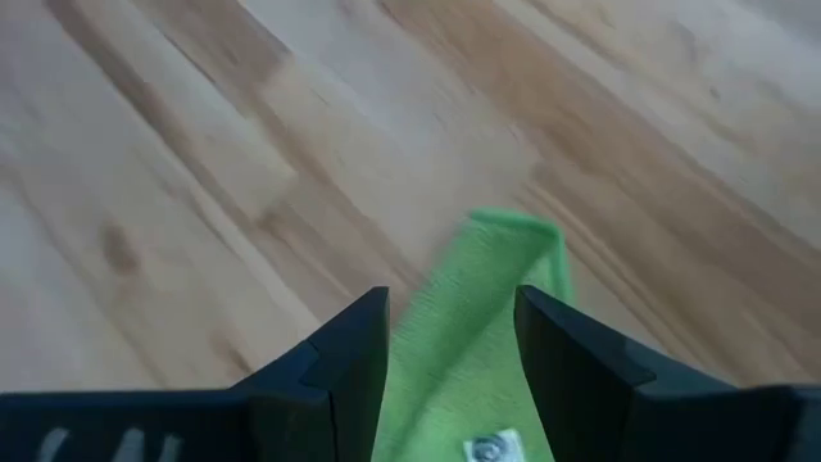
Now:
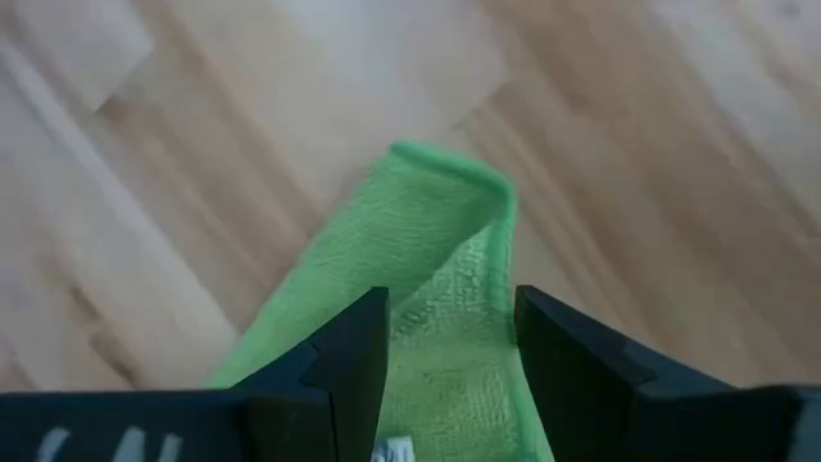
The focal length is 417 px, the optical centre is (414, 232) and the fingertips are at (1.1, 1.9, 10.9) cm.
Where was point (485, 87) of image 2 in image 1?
[525, 168]
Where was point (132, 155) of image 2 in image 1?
[283, 252]
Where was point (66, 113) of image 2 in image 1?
[238, 231]
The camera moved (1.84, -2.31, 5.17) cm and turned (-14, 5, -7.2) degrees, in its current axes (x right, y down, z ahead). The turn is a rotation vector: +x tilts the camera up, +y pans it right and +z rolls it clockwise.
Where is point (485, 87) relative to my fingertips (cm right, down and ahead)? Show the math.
Match in image 1: (525, 168)
Lens distortion: small
Without the rotation = (525, 168) rotated by (14, -5, 7.2) degrees = (507, 73)
Parallax in x = 507 − 485 = 22 px
Pixels from centre = 507 − 414 = 93 px
Depth = (focal length × move right − pixels from centre × move ahead) ÷ parallax = (417 × 1.84 − 93 × 5.17) ÷ 22 = (767.28 − 480.81) ÷ 22 = 286.47 ÷ 22 = 13.0 cm
Right of the camera = (x − centre x) × depth ÷ focal length = (485 − 414) × 13.0 ÷ 417 = 2.2 cm
Down from the camera = (y − centre y) × depth ÷ focal length = (87 − 232) × 13.0 ÷ 417 = -4.5 cm
Offset = (right, down, depth) − fingertips = (2.2, -4.5, 13.0) − (1.1, 1.9, 10.9) = (1.1, -6.4, 2.1) cm
Would closing now pinch that exact spot? no
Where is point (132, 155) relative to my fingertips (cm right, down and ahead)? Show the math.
Match in image 1: (283, 252)
Lens distortion: small
Without the rotation = (283, 252) rotated by (14, -5, 7.2) degrees = (243, 128)
Parallax in x = 243 − 132 = 111 px
Pixels from centre = 243 − 414 = -171 px
Depth = (focal length × move right − pixels from centre × move ahead) ÷ parallax = (417 × 1.84 − (-171) × 5.17) ÷ 111 = (767.28 − (-884.07)) ÷ 111 = 1651.35 ÷ 111 = 14.9 cm
Right of the camera = (x − centre x) × depth ÷ focal length = (132 − 414) × 14.9 ÷ 417 = -10.1 cm
Down from the camera = (y − centre y) × depth ÷ focal length = (155 − 232) × 14.9 ÷ 417 = -2.8 cm
Offset = (right, down, depth) − fingertips = (-10.1, -2.8, 14.9) − (1.1, 1.9, 10.9) = (-11.2, -4.7, 4.0) cm
Would closing now pinch that exact spot? no
